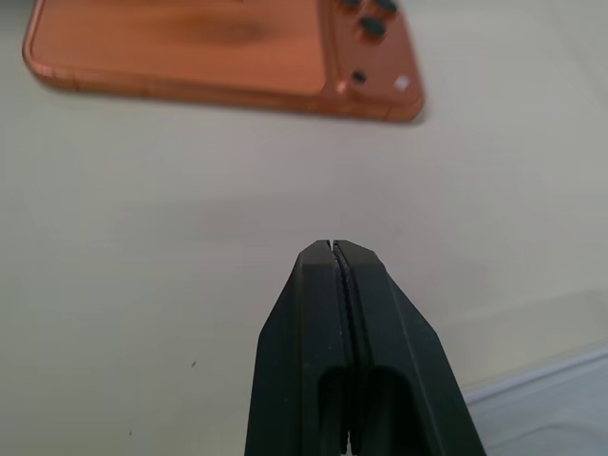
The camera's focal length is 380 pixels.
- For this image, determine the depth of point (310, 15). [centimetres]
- around 18 centimetres
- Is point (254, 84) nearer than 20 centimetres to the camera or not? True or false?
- true
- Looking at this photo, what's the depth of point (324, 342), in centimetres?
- around 6 centimetres
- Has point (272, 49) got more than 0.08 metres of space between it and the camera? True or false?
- true
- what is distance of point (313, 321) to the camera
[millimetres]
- around 64 millimetres
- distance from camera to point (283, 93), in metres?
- around 0.16 metres
